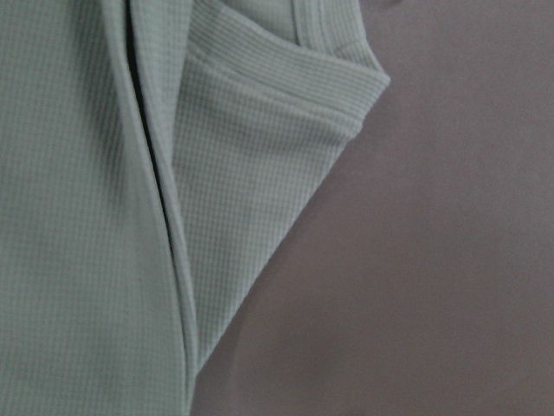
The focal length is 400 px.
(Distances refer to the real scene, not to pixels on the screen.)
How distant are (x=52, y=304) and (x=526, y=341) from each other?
0.666 feet

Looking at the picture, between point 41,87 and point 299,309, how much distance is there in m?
0.12

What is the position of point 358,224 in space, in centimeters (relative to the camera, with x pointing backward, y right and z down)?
(-16.2, 3.3, 0.7)

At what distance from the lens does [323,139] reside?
0.482 ft

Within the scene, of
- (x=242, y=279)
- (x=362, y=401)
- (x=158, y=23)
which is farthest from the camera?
(x=362, y=401)

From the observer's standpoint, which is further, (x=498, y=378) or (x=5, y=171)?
(x=498, y=378)

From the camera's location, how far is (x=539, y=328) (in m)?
0.19

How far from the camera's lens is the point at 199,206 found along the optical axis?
0.14 meters

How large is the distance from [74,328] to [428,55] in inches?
6.65

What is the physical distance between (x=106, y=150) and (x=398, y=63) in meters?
0.12

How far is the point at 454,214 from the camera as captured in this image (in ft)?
0.56

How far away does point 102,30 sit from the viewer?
0.427 ft

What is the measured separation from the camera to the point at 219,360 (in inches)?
6.07

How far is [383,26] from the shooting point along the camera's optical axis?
0.511 feet

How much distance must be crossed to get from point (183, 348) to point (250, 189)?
0.06m

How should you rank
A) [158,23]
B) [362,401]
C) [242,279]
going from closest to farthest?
[158,23], [242,279], [362,401]

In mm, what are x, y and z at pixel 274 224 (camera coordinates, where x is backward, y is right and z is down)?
(-151, -1, 7)

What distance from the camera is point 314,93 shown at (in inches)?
5.68

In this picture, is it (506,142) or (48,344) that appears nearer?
(48,344)

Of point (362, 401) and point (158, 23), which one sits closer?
point (158, 23)

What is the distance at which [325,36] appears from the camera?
0.484 ft

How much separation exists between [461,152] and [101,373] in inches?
6.52

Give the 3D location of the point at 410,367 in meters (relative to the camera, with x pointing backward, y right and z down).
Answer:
(-0.174, 0.058, 0.070)
